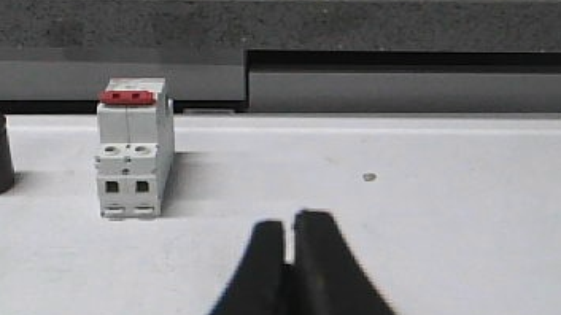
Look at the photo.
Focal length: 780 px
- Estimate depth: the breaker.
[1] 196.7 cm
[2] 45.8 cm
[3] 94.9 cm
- [2]
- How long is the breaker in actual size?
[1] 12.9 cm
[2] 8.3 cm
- [2]
